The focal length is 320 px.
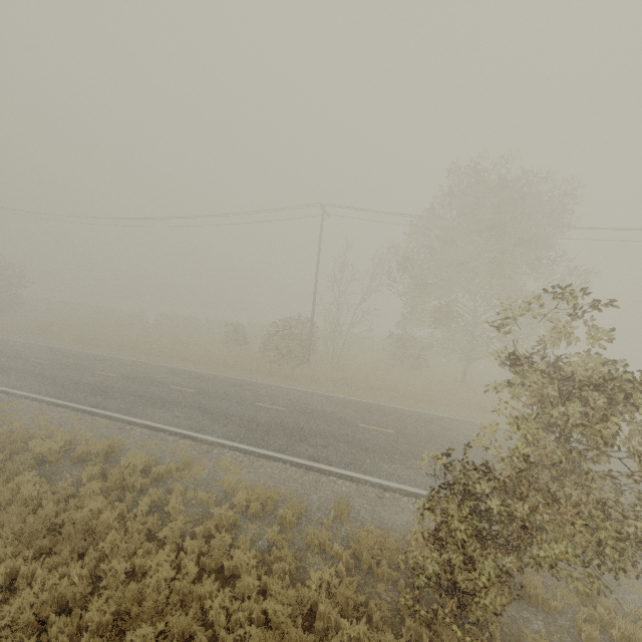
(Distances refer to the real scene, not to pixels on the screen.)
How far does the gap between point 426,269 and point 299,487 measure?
19523 millimetres

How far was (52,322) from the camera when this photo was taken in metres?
33.0

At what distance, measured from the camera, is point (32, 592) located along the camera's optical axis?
551cm

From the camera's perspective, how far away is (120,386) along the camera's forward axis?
1603 cm

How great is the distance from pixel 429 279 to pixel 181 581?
1807 centimetres

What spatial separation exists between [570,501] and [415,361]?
17.9 m

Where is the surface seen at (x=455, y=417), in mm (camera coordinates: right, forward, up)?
(6758, 16078, -4849)

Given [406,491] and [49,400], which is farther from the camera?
[49,400]

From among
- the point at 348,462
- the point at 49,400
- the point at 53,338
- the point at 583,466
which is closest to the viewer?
the point at 583,466

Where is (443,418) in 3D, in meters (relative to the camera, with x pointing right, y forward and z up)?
(6.01, 15.70, -4.78)

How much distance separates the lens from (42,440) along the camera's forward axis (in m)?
9.99

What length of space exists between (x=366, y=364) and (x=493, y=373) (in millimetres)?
10432

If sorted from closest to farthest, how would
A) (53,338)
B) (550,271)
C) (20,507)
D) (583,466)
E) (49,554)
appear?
1. (583,466)
2. (49,554)
3. (20,507)
4. (550,271)
5. (53,338)

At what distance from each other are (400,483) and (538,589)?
4.05m

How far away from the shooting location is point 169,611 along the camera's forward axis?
559cm

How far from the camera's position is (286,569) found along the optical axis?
20.9 ft

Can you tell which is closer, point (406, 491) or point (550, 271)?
point (406, 491)

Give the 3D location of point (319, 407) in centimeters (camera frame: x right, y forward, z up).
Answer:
(-7, 1551, -419)

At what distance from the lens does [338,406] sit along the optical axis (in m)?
15.9

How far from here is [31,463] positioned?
30.9 ft

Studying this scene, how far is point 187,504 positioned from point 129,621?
133 inches

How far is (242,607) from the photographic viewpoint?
223 inches

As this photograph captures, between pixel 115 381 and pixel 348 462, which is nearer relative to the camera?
pixel 348 462
